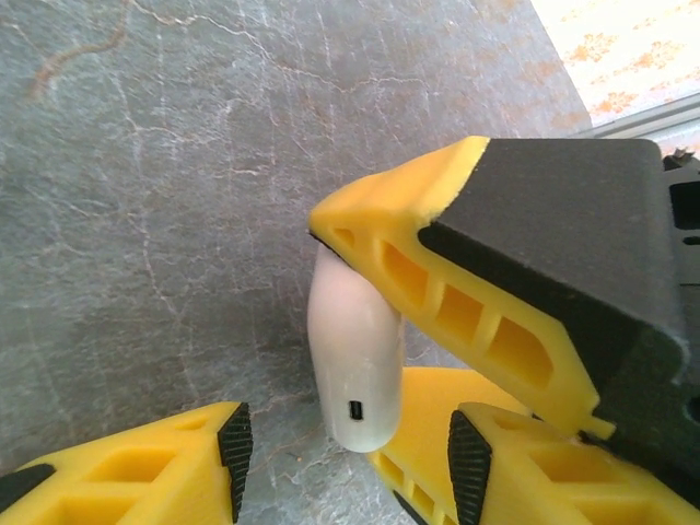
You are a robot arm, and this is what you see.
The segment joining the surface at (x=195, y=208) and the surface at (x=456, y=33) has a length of 24.4 centimeters.
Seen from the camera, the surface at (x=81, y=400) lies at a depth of 8.4 centimeters.
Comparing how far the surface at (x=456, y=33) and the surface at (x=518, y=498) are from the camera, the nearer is the surface at (x=518, y=498).
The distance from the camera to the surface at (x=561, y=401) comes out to 6.3 centimeters.
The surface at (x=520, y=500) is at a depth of 6.2 centimeters.
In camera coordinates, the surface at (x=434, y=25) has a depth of 25.3 centimeters.
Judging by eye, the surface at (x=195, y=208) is 11.1 centimeters from the camera.
